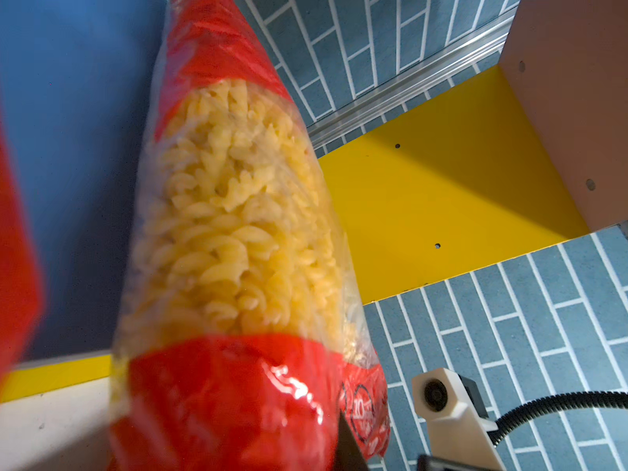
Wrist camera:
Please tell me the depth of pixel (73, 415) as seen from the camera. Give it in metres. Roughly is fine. Somewhere near 0.16 metres.
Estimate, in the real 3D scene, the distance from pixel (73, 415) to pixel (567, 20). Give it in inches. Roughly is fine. About 18 inches.
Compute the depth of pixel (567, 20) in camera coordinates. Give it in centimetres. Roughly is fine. 23 centimetres.
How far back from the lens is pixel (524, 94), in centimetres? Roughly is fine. Its depth is about 30 centimetres.
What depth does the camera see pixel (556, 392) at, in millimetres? I'd say 403 millimetres.
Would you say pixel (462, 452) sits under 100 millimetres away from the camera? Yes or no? no
